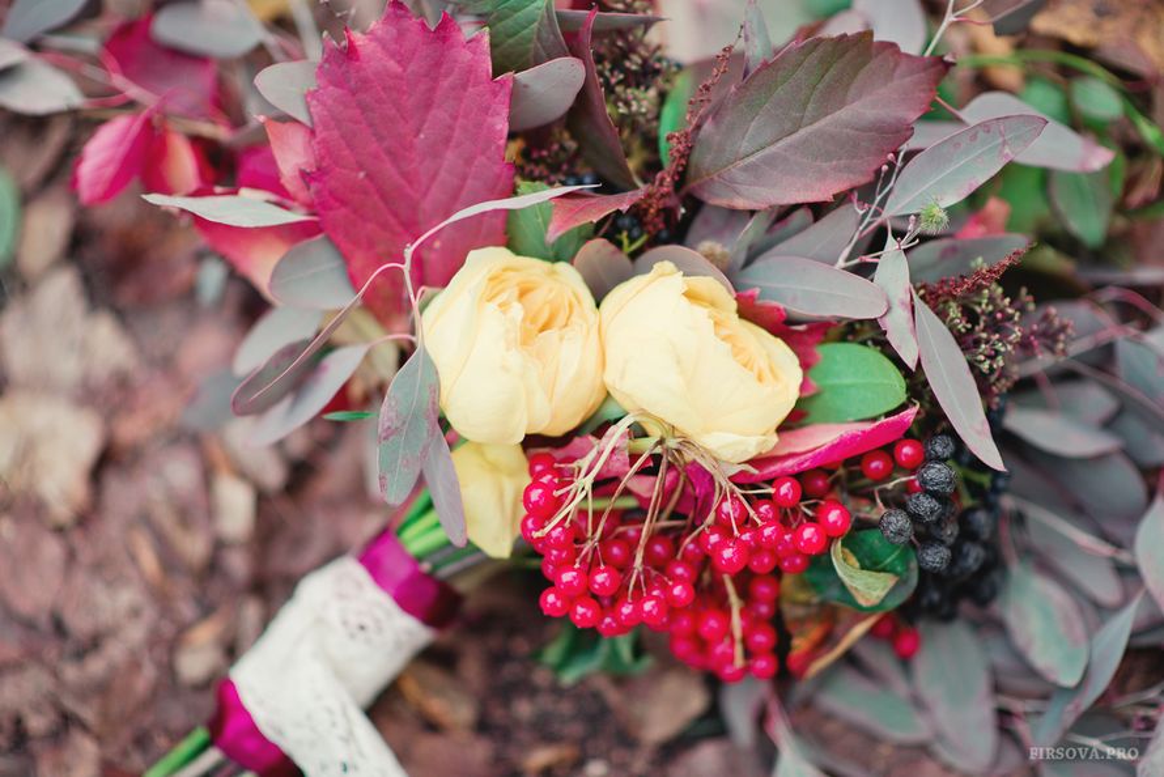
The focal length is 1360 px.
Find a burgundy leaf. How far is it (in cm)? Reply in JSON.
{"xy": [811, 122], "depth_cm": 44.9}
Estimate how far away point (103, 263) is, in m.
0.613
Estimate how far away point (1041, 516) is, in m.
0.538
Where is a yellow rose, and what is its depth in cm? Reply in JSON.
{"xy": [696, 361], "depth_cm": 42.0}
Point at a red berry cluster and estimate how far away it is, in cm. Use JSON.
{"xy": [683, 565], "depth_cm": 46.7}
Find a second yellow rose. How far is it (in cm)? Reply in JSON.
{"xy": [514, 348], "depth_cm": 42.4}
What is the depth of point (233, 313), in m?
0.611
